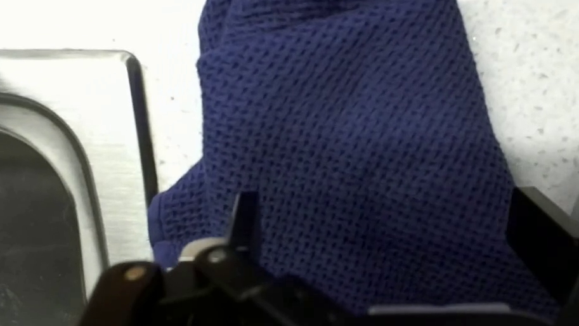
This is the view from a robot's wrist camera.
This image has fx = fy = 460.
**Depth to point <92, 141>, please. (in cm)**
23.6 cm, roughly.

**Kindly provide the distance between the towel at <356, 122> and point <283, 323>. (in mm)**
I get 112 mm.

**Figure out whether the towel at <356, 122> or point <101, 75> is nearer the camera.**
Going with the towel at <356, 122>.

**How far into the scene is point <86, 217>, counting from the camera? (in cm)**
Around 24.9 cm.

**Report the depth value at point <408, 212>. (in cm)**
Maybe 19.1 cm.

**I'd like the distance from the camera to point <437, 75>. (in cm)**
Looks like 18.0 cm.

